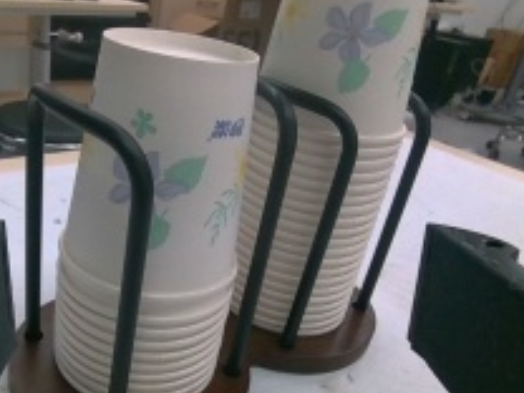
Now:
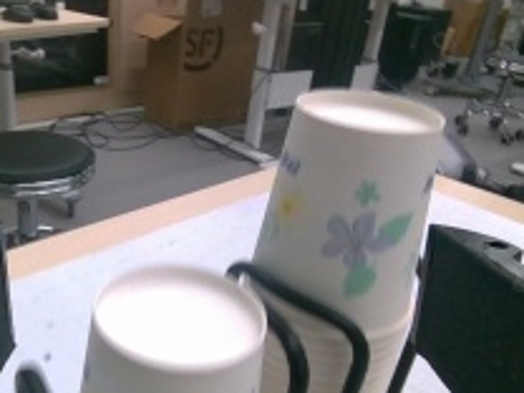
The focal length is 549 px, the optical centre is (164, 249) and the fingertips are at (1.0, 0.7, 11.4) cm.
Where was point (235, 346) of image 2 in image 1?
[230, 58]
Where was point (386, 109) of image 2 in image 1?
out of view
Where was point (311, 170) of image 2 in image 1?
out of view
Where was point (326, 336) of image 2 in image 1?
[319, 134]
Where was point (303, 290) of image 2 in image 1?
[302, 88]
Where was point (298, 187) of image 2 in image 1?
out of view
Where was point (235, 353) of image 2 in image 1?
[230, 61]
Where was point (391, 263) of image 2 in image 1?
[385, 60]
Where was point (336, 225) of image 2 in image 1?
[334, 16]
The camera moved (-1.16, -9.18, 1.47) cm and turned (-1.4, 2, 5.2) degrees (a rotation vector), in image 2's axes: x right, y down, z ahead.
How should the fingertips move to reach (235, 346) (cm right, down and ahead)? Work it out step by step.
Same point in image 1: (230, 58)
Lens distortion: small
Without the rotation = (230, 58) rotated by (1.4, -2, -5.2) degrees = (193, 39)
Disparity in y = 39 - 346 = -307 px
Pixels from centre = 39 - 249 = -210 px
Depth = (focal length × move down - pixels from centre × move ahead) / disparity = (549 × (-9.18) - (-210) × 1.47) / (-307) = (-5039.82 - (-308.7)) / (-307) = -4731.12 / (-307) = 15.4 cm
Right of the camera = (x - centre x) × depth / focal length = (235 - 164) × 15.4 / 549 = 2.0 cm
Down from the camera = (y - centre y) × depth / focal length = (346 - 249) × 15.4 / 549 = 2.7 cm
From the fingertips = (right, down, depth) - fingertips = (2.0, 2.7, 15.4) - (1.0, 0.7, 11.4) = (1.0, 2.0, 4.0) cm
If I closed now, would that point be between the fingertips? no
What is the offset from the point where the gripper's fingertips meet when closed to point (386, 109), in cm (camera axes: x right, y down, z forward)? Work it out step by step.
Same point in image 1: out of view, so can't triangulate
Depth by eye ≈ 20.6 cm
Right of the camera = (x - centre x) × depth / focal length = (386 - 164) × 20.6 / 549 = 8.3 cm
Down from the camera = (y - centre y) × depth / focal length = (109 - 249) × 20.6 / 549 = -5.3 cm
From the fingertips = (right, down, depth) - fingertips = (8.3, -5.3, 20.6) - (1.0, 0.7, 11.4) = (7.3, -6.0, 9.2) cm
If I closed now, would that point be between the fingertips? no
